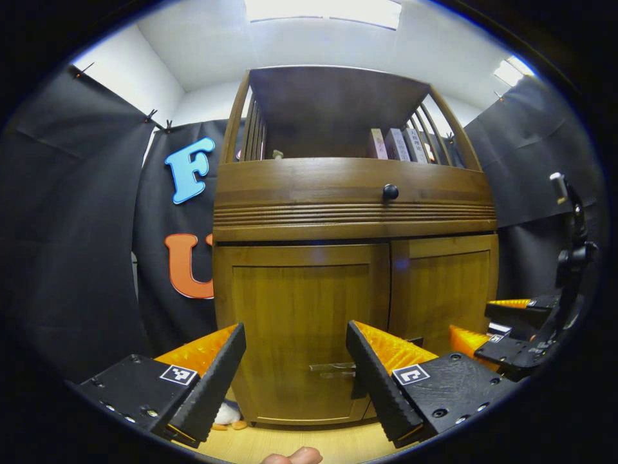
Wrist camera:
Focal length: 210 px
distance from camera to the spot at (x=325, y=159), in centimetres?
Estimated at 30.7 cm.
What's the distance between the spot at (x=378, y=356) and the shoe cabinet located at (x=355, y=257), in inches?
It's about 7.9 in.
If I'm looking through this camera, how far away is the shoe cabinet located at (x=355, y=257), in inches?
Somewhere near 11.2 in.
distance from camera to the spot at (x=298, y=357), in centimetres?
Close to 26.7 cm.
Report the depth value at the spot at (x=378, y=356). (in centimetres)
It's about 8.8 cm away.
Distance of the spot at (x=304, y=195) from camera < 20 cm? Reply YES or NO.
NO
